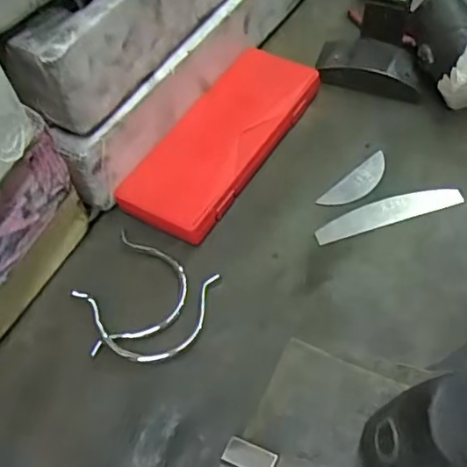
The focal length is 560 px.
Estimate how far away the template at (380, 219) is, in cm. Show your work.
Edges: (314, 233), (458, 190)
Actual size ≈ 15.3 cm
Size in the image = √((458 - 314)² + (233 - 190)²) = 150 px
Depth = focal length × actual size / size in the image = 560 × 15.3 / 150 = 57.1 cm
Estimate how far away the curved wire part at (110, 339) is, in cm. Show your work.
Edges: (71, 295), (220, 277)
Actual size ≈ 12.9 cm
Size in the image = √((220 - 71)² + (295 - 277)²) = 150 px
Depth = focal length × actual size / size in the image = 560 × 12.9 / 150 = 48.2 cm
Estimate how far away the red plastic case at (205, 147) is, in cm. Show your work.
Edges: (287, 59), (150, 224)
Actual size ≈ 22.5 cm
Size in the image = √((287 - 150)² + (224 - 59)²) = 214 px
Depth = focal length × actual size / size in the image = 560 × 22.5 / 214 = 58.9 cm
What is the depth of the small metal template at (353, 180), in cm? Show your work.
Edges: (317, 204), (383, 152)
Actual size ≈ 8.8 cm
Size in the image = √((383 - 317)² + (204 - 152)²) = 84 px
Depth = focal length × actual size / size in the image = 560 × 8.8 / 84 = 58.7 cm
